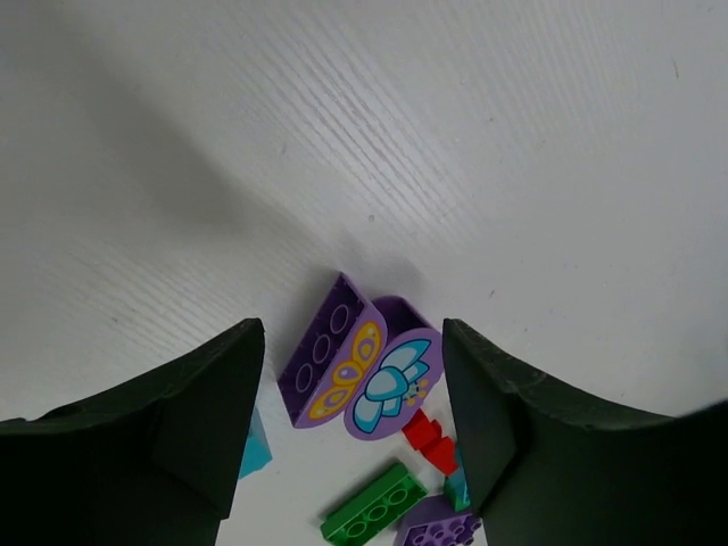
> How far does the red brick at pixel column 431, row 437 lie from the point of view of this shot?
From where the picture was taken, the red brick at pixel column 431, row 437 is about 0.253 m away.
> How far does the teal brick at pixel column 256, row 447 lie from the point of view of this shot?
From where the picture was taken, the teal brick at pixel column 256, row 447 is about 0.184 m away.
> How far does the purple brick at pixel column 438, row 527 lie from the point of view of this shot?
From where the picture was taken, the purple brick at pixel column 438, row 527 is about 0.293 m away.
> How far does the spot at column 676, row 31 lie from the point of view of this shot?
From where the picture was taken, the spot at column 676, row 31 is about 0.215 m away.
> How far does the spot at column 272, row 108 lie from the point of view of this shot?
From where the picture was taken, the spot at column 272, row 108 is about 0.159 m away.
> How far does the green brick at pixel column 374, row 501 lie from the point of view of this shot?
From where the picture was taken, the green brick at pixel column 374, row 501 is about 0.264 m away.
